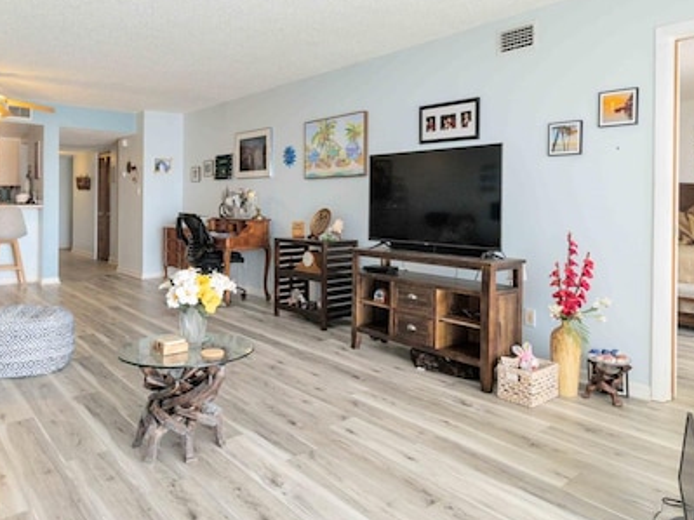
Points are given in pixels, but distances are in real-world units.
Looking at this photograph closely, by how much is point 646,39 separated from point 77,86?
522 centimetres

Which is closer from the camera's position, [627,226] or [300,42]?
[627,226]

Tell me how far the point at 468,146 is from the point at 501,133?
1.02ft

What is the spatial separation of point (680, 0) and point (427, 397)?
100 inches

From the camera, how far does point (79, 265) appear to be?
833 cm

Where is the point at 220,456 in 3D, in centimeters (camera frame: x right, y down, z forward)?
(-55, 84, 229)

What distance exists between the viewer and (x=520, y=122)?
3518mm

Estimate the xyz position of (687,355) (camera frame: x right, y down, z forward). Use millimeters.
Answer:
(2461, 675, 4045)

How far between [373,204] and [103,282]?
169 inches

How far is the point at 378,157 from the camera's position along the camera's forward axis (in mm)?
4051

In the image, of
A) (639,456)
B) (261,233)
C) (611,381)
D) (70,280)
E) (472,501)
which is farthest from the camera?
(70,280)

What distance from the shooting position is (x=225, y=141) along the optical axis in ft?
20.8

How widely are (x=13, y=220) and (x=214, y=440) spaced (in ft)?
17.8

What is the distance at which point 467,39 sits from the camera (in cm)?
375

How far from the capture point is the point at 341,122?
15.6 feet

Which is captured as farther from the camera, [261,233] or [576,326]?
[261,233]

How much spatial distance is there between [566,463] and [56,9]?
12.6 ft

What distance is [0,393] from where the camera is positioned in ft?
9.45

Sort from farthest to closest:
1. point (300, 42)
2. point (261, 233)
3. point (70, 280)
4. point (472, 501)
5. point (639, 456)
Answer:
1. point (70, 280)
2. point (261, 233)
3. point (300, 42)
4. point (639, 456)
5. point (472, 501)

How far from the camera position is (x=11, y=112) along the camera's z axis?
19.5ft

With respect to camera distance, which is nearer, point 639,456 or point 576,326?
point 639,456

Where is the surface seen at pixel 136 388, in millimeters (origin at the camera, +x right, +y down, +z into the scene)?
(-1229, 739, 3031)

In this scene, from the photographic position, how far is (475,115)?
374 centimetres
